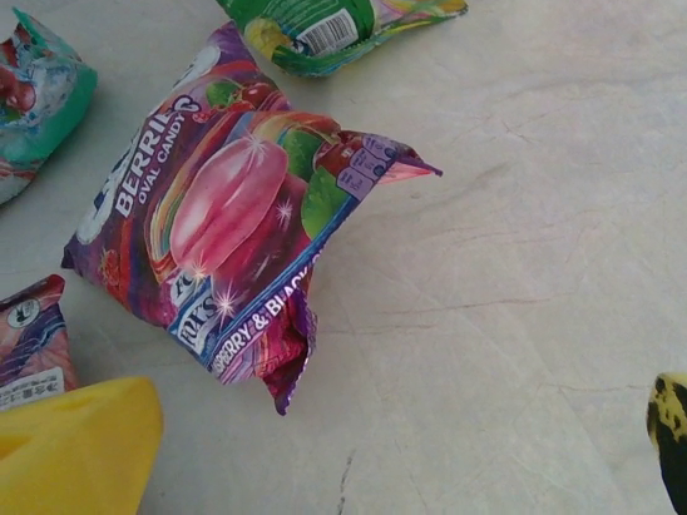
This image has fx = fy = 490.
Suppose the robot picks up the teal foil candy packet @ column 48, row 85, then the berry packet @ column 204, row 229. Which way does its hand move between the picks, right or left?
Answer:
right
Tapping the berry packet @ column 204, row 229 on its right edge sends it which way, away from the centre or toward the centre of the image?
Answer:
away from the centre
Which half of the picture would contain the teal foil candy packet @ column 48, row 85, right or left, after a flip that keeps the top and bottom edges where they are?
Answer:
right
